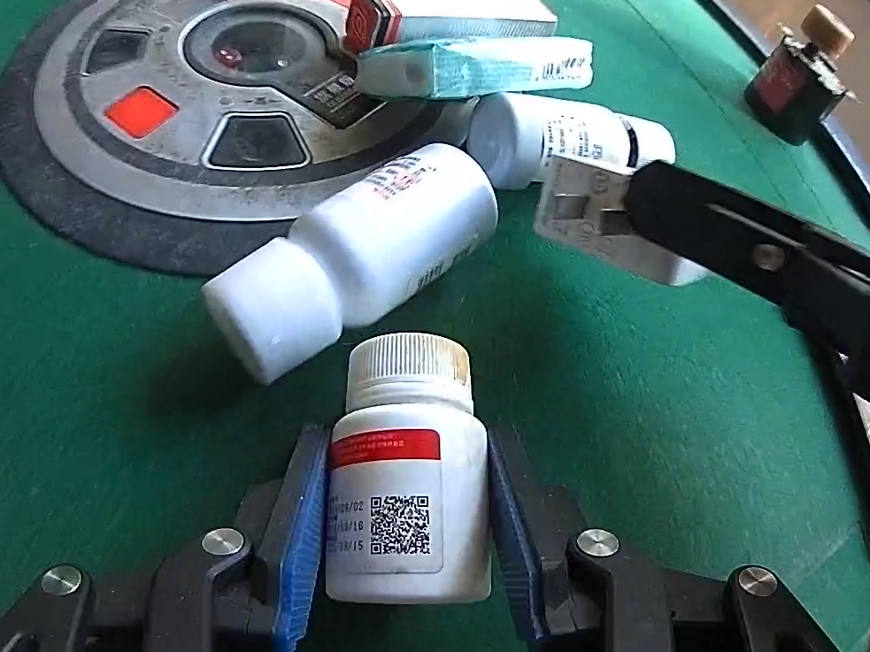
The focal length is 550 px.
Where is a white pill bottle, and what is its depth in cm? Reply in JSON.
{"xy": [404, 518], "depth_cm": 9.5}
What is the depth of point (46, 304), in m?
0.135
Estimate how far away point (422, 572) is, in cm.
9.1
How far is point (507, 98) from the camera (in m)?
0.171
